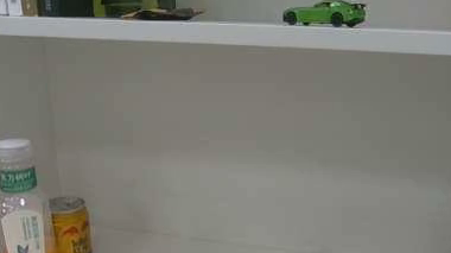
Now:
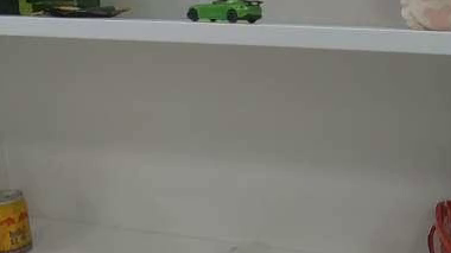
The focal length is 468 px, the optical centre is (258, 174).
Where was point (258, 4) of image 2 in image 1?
[362, 7]
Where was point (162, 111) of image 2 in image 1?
[226, 116]
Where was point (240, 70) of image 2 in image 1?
[312, 75]
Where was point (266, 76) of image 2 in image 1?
[340, 81]
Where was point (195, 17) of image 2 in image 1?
[293, 20]
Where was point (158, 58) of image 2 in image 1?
[225, 62]
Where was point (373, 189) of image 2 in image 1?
[448, 198]
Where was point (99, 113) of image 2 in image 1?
[159, 118]
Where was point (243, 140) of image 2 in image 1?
[313, 147]
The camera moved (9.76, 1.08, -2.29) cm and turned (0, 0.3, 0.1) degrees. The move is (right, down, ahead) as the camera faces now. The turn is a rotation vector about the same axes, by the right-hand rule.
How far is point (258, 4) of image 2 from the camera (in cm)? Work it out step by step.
Match in image 1: (362, 7)
Lens distortion: small
Corrected for the turn = (362, 7) rotated by (0, -0.3, -0.1) degrees = (359, 7)
Parallax in x = 359 - 258 = 101 px
Pixels from centre = 359 - 258 = 101 px
Depth = (focal length × move right - pixels from centre × move ahead) / parallax = (468 × 9.76 - 101 × (-2.29)) / 101 = (4567.68 - (-231.29)) / 101 = 4798.97 / 101 = 47.5 cm
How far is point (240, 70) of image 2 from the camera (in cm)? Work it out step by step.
Match in image 1: (312, 75)
Lens distortion: small
Corrected for the turn = (312, 75) rotated by (0, -0.3, -0.1) degrees = (309, 75)
Parallax in x = 309 - 240 = 69 px
Pixels from centre = 309 - 258 = 51 px
Depth = (focal length × move right - pixels from centre × move ahead) / parallax = (468 × 9.76 - 51 × (-2.29)) / 69 = (4567.68 - (-116.79)) / 69 = 4684.47 / 69 = 67.9 cm
